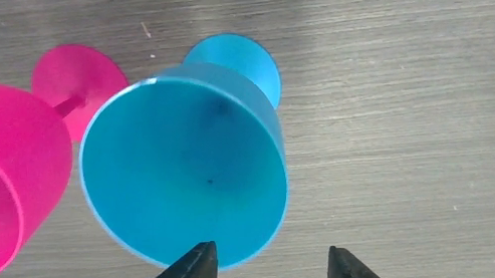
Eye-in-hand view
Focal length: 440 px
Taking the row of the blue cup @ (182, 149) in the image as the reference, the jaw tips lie below it.
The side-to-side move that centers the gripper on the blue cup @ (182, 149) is 0.052m left.
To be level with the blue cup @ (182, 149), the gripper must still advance 0.102m.
